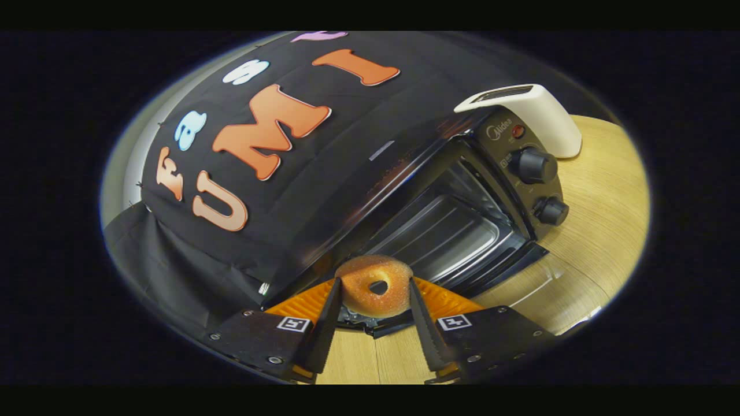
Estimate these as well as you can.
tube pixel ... not in view
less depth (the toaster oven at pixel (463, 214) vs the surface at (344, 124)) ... the toaster oven at pixel (463, 214)
